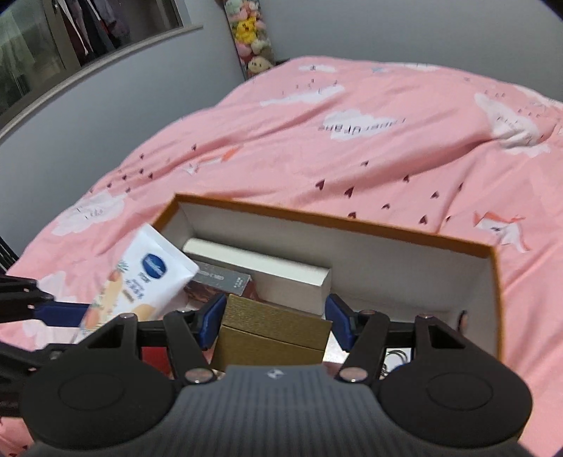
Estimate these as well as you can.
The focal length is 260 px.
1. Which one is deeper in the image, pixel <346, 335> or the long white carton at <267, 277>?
long white carton at <267, 277>
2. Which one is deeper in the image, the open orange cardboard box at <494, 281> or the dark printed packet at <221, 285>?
dark printed packet
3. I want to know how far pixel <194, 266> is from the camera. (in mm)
154
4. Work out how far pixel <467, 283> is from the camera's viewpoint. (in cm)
17.7
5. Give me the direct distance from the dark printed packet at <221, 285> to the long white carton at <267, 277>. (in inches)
1.7
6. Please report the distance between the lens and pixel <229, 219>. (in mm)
248
